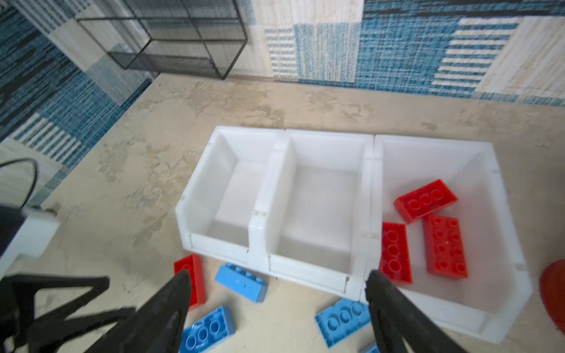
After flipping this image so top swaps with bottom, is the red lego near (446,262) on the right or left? right
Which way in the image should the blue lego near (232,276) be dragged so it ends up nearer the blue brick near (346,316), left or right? right
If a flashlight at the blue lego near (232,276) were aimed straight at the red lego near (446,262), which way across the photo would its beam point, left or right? right
